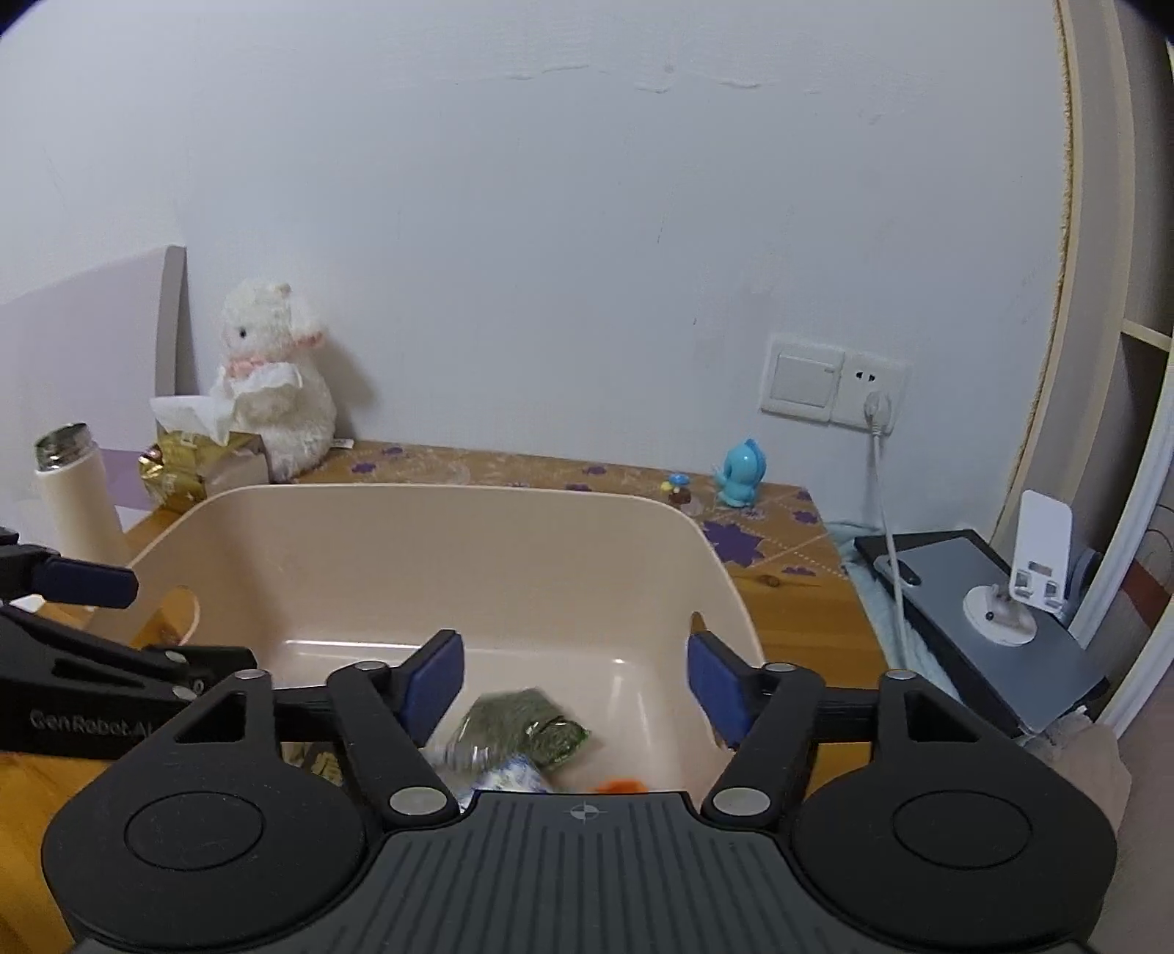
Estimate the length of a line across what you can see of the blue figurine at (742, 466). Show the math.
Real span: about 7.6 cm
Endpoints: (728, 506), (752, 438)
Span in the image = sqrt((752 - 728)^2 + (506 - 438)^2) = 72 px
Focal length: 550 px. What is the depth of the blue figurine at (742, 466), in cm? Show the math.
Depth = focal length * real span / span in the image = 550 * 7.6 / 72 = 58.1 cm
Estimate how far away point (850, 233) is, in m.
0.483
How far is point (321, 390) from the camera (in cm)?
58.2
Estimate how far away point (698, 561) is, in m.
0.273
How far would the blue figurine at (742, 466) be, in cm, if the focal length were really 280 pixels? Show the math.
Depth = focal length * real span / span in the image = 280 * 7.6 / 72 = 29.6 cm
